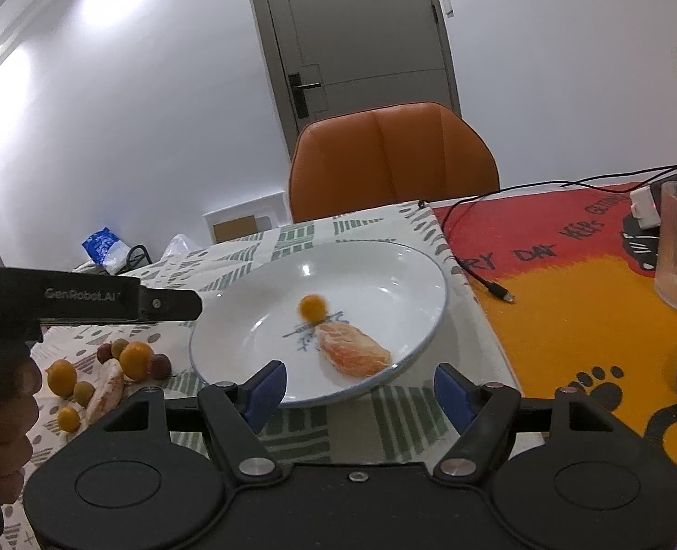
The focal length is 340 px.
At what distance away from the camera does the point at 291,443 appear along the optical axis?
196 mm

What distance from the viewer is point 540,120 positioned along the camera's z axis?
2.875 ft

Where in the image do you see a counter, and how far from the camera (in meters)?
(302,239), 0.483 meters

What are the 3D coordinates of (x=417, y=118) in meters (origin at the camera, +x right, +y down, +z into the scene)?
(0.186, -0.377, 0.751)

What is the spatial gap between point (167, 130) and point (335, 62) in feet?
3.086

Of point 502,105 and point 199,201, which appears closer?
point 502,105

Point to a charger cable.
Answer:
[495,290]

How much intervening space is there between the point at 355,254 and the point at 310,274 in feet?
0.162

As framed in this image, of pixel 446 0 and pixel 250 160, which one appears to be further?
pixel 250 160

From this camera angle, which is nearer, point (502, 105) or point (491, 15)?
point (491, 15)

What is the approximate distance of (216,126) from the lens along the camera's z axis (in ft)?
5.164

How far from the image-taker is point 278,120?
1.570 meters

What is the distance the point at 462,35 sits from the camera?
3.869 ft

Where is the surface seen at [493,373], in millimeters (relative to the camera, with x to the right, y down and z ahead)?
(96, 61, 193)

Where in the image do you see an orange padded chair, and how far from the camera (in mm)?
[394,162], 778 mm

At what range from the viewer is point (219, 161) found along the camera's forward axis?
165.8 centimetres

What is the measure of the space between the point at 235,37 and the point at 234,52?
3.25 inches

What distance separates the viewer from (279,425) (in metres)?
0.212

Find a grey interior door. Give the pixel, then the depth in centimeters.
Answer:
(353, 46), 139.7 centimeters

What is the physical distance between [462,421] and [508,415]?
0.025 metres

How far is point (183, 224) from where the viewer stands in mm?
1804
